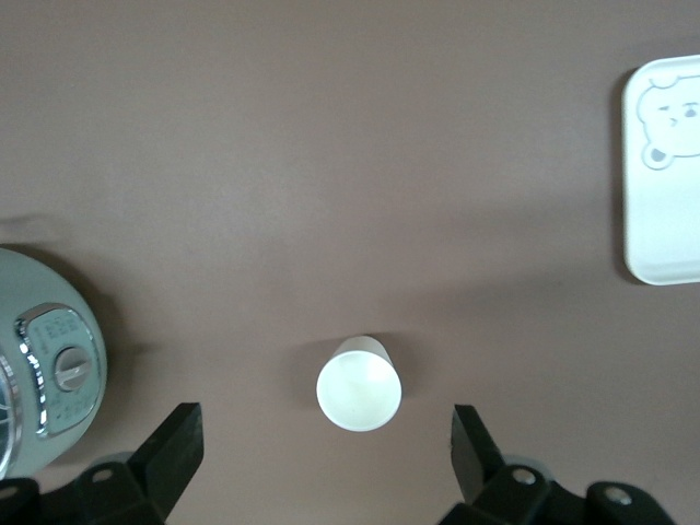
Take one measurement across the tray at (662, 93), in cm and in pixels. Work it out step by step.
True size ≈ 22.2 cm
Opposite edges: (661, 60), (661, 284)
Size in the image = 284 − 60 = 224 px
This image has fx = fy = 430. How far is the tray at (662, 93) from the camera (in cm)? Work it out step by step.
Distance = focal length × true size / size in the image = 430 × 22.2 / 224 = 42.6 cm
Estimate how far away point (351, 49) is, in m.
0.43
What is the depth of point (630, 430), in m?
0.47
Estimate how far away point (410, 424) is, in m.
0.48
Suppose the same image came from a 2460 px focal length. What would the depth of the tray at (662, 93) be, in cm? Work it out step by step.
Distance = focal length × true size / size in the image = 2460 × 22.2 / 224 = 243.8 cm
